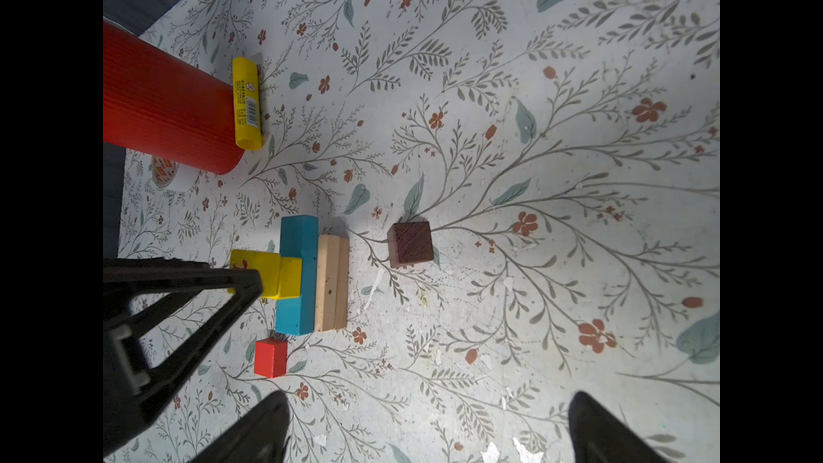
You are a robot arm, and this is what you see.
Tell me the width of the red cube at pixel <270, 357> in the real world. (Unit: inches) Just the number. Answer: 1.3
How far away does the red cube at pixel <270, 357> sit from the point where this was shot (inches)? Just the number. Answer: 10.9
